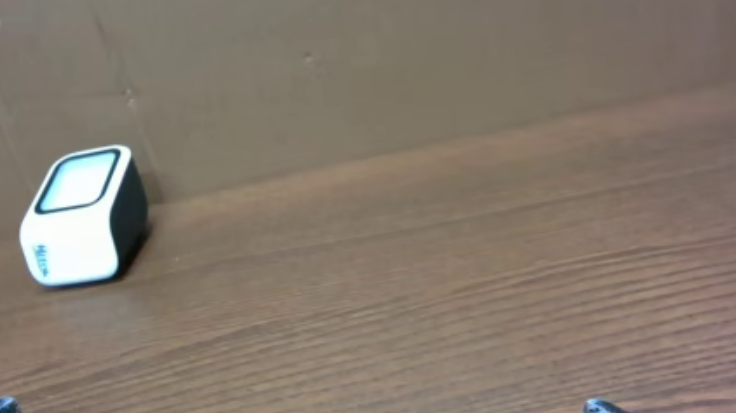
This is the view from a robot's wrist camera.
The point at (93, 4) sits 52.9 centimetres from the camera.
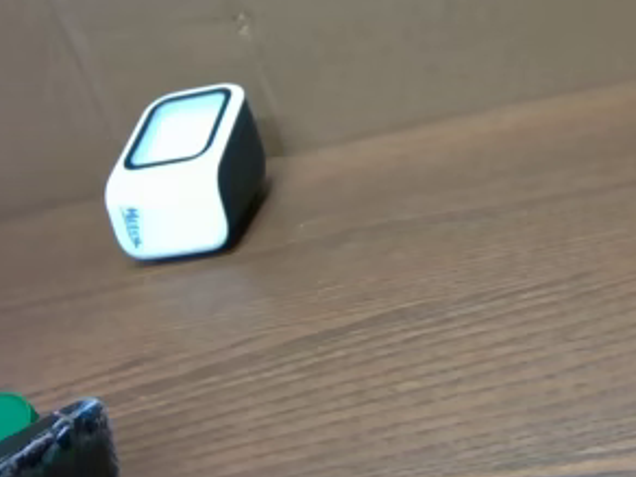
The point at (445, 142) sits 57.3 centimetres from the camera.
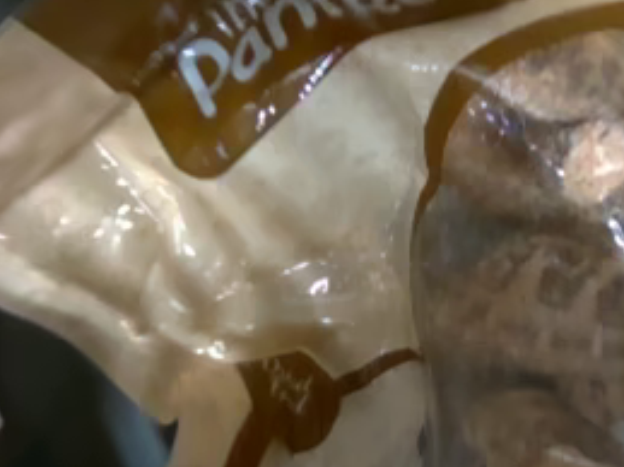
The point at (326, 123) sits 12.9 centimetres from the camera.
